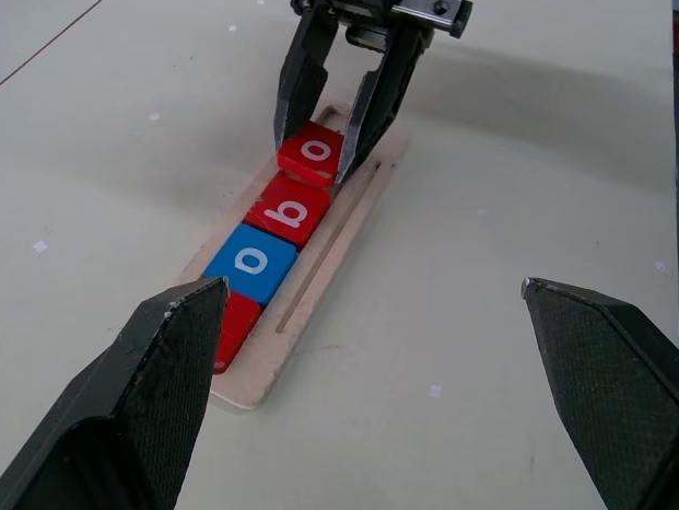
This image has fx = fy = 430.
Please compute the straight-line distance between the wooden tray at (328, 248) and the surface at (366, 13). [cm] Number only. 10.8
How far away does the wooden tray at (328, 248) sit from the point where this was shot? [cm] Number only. 19.9
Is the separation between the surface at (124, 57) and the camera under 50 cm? yes
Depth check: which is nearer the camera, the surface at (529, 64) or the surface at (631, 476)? surface at (631, 476)
